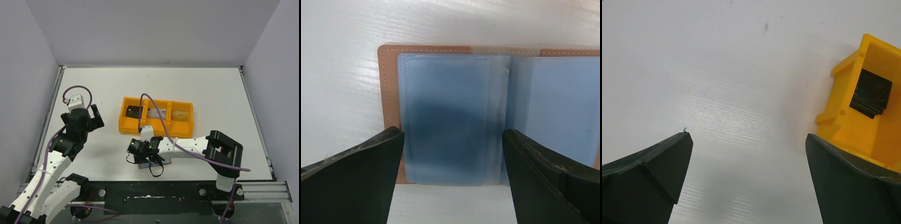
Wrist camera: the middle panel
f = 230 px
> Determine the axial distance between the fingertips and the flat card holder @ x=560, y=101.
Approximately 1.8 centimeters
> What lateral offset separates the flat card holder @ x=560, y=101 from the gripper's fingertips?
7.3 centimeters right
